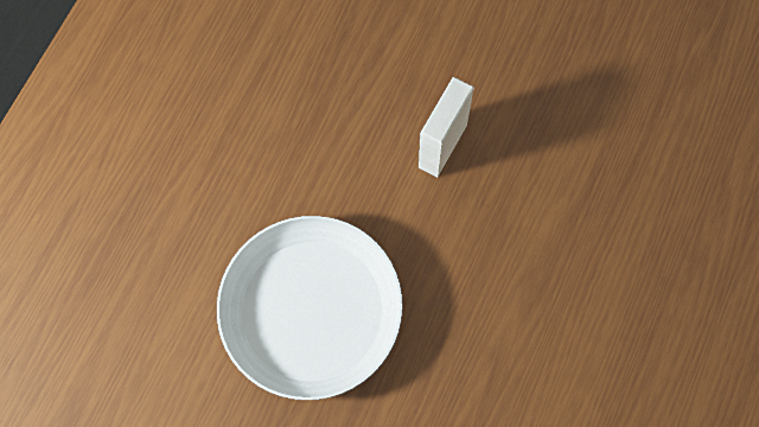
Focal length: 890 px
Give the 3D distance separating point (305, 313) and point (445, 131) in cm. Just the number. 12.2
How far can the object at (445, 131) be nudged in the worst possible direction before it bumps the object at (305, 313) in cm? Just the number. 5.2
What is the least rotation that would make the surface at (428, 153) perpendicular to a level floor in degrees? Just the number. 0
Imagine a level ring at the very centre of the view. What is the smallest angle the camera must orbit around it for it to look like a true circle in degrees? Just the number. 16
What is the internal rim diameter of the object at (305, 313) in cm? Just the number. 9.4
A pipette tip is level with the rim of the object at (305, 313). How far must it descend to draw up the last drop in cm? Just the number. 1.4
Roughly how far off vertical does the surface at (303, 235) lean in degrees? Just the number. 48
